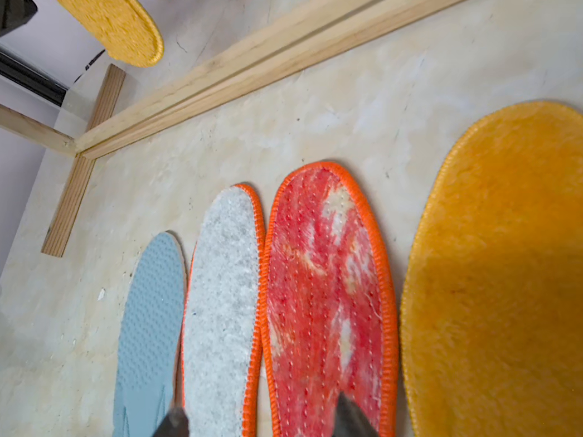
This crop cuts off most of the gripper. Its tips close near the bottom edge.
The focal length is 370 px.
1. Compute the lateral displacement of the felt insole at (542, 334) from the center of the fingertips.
Right: 9.2 cm.
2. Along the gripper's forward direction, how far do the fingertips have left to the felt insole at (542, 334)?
3.1 cm.
